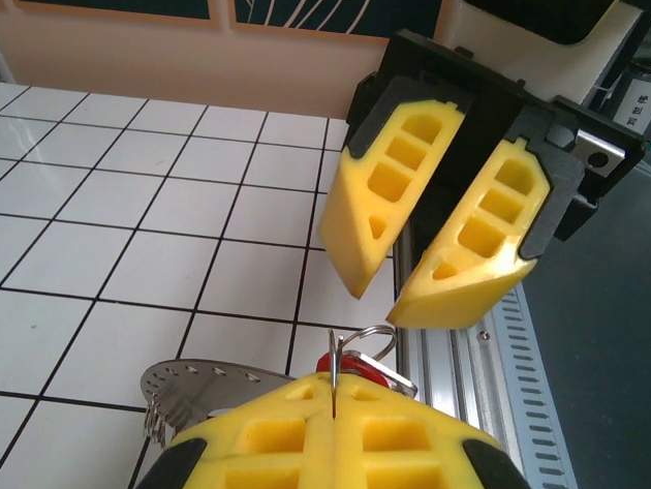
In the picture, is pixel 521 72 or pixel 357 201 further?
pixel 521 72

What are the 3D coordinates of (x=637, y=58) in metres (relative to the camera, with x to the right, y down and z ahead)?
(0.476, -0.284, 0.622)

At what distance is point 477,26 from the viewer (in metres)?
0.139

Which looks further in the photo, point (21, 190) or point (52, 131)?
point (52, 131)

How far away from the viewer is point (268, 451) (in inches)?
2.91

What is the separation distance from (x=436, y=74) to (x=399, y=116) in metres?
0.031

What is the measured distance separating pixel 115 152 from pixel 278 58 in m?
0.298

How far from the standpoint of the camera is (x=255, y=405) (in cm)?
7.5

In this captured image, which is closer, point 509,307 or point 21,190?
point 509,307

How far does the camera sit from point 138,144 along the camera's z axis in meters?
0.583

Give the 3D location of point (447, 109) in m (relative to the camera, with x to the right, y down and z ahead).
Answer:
(0.038, -0.042, 0.128)

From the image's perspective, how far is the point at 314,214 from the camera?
50.7 cm

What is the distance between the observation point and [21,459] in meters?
0.302

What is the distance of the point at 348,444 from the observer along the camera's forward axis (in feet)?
0.208

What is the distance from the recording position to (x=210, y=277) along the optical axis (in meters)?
0.429

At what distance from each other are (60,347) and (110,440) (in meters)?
0.105

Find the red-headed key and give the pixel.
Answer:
(352, 366)

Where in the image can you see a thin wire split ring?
(372,329)

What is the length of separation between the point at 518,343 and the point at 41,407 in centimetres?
42.7
